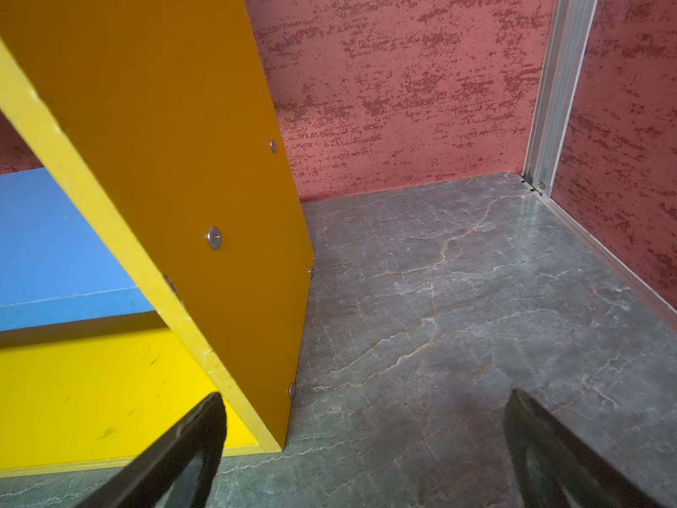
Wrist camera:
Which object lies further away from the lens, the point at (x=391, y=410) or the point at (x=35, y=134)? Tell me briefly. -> the point at (x=391, y=410)
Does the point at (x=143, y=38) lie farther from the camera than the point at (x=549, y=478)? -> Yes
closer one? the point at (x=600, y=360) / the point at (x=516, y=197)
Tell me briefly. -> Closer: the point at (x=600, y=360)
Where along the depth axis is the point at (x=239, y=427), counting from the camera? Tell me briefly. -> Close to 20.2 cm.
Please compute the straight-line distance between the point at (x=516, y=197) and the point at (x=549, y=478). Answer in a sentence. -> It comes to 36.2 cm.
